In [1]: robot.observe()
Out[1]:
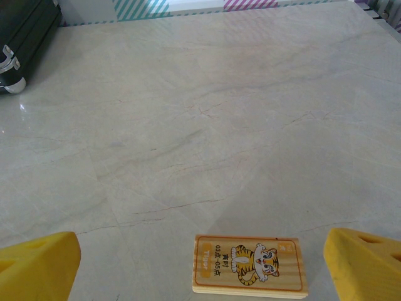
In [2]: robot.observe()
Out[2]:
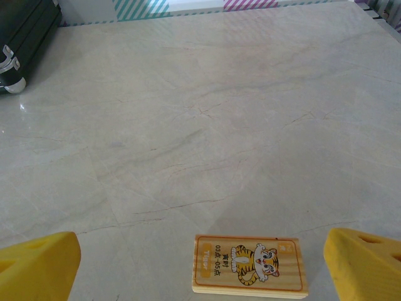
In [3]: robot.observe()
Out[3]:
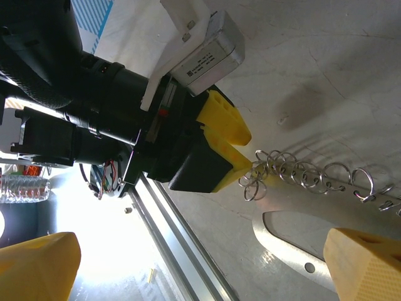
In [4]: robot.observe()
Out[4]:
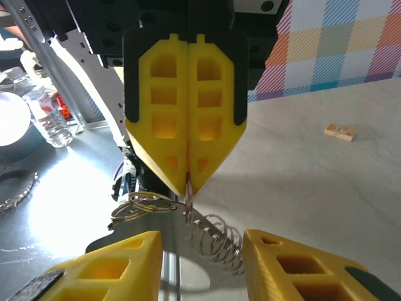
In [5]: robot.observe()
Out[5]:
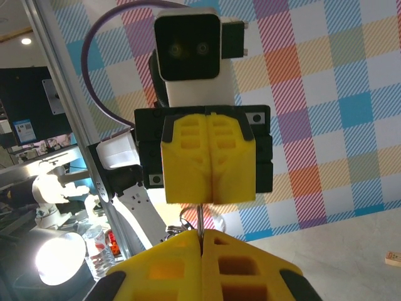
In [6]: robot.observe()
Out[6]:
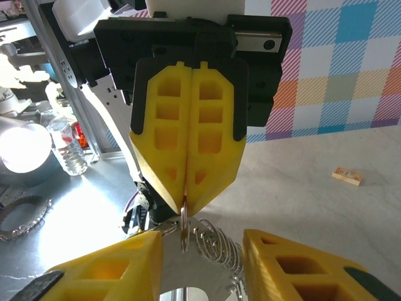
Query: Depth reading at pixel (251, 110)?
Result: 15.9 centimetres
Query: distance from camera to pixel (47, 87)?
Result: 107.1 centimetres
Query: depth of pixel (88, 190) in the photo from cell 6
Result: 68.1 centimetres
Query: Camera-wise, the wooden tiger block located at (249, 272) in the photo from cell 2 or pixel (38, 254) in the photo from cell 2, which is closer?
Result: pixel (38, 254) in the photo from cell 2
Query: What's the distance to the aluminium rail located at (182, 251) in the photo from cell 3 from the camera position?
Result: 30.3 centimetres
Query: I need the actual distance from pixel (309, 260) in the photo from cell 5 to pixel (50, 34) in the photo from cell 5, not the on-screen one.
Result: 90.8 centimetres
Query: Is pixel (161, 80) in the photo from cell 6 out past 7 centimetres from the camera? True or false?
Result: true
